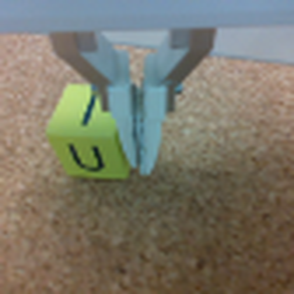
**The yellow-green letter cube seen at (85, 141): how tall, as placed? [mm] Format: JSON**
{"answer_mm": 39}

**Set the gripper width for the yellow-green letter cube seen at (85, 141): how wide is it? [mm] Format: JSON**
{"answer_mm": 31}

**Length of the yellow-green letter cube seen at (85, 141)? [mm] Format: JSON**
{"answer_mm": 48}

